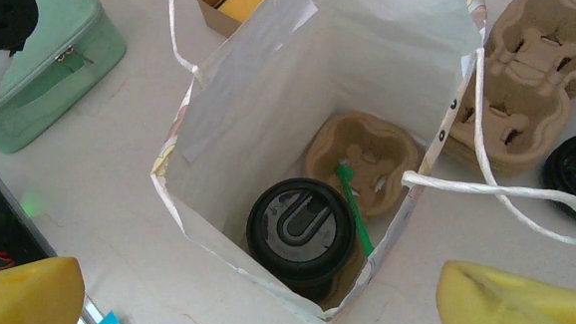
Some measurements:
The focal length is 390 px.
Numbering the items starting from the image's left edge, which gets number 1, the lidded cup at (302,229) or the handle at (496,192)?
the lidded cup
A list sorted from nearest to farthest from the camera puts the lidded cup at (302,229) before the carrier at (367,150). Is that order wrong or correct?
correct
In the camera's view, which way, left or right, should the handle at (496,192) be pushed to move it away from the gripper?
right
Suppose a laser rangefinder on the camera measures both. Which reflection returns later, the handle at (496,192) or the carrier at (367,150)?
the carrier
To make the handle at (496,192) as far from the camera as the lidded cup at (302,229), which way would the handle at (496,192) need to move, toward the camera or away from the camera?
away from the camera
